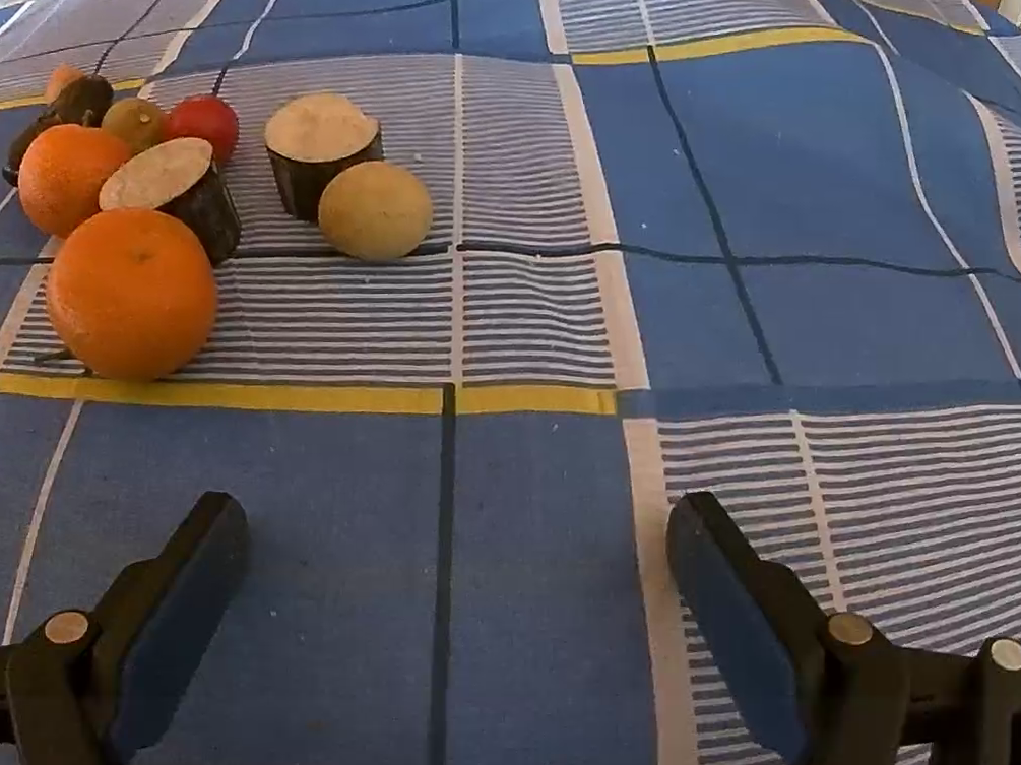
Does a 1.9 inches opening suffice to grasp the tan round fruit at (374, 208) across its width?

Yes

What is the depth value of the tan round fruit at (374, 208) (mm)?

151 millimeters

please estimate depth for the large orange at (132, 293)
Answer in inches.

4.7 inches

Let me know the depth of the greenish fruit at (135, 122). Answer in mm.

177 millimeters

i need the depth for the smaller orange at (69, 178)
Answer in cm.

15.0 centimeters

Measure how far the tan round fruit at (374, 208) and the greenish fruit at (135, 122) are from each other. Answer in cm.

9.6 centimeters

